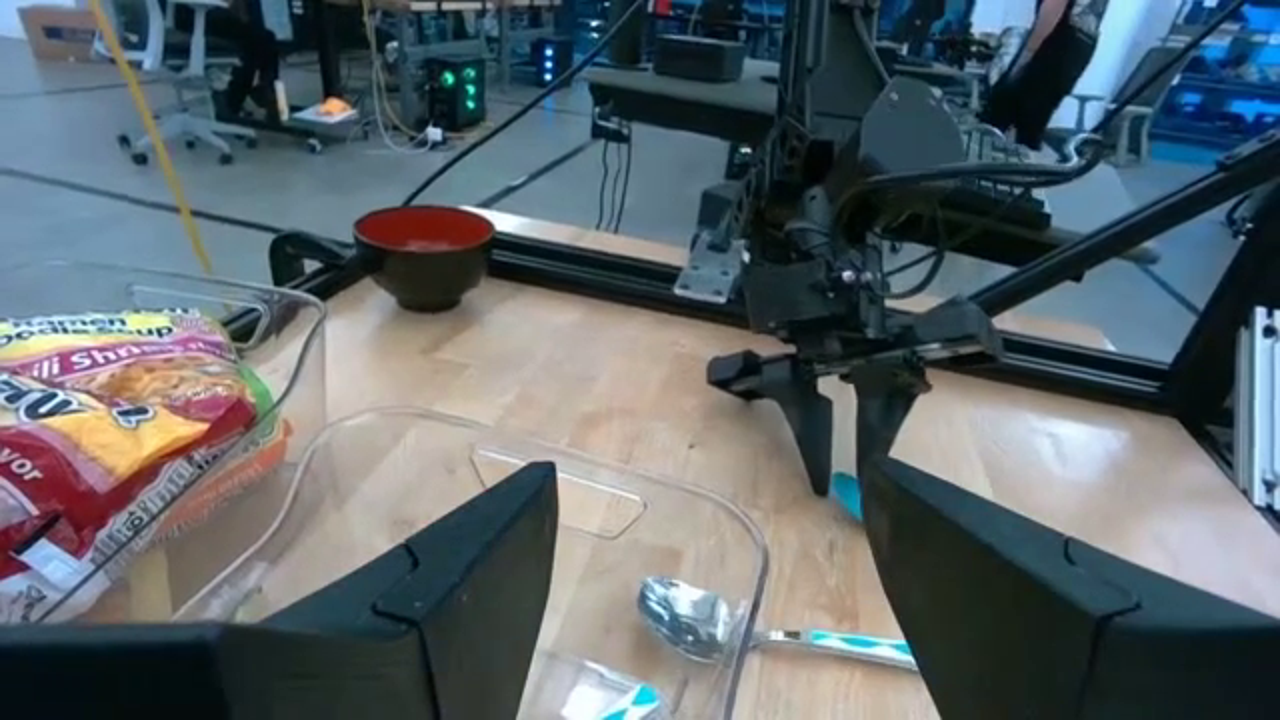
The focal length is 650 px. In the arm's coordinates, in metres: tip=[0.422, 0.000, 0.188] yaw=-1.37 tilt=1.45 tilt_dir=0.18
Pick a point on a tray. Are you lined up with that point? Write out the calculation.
Tray: at (599, 491)
Where the gripper would land if lowered straight down: below the image
Offset right in the image ~ -0.015 m
Offset up in the image ~ 0.222 m
Image right, in the arm's axes = (cos(yaw), sin(yaw)) = (cos(-1.37), sin(-1.37)) = (0.199, -0.980)
Image up, in the arm's axes = (-sin(yaw), cos(yaw)) = (0.980, 0.199)
Move = offset right * image right + offset up * image up = -0.015 * (0.199, -0.980) + 0.222 * (0.980, 0.199) = (0.215, 0.059) m
Target = tip + move = (0.422, 0.000) + (0.215, 0.059) = (0.637, 0.059) m
Distance to move = sqrt(0.215**2 + 0.059**2) = 0.223 m
Lined up (within 0.02 m)? 0.223 >= 0.02, so no
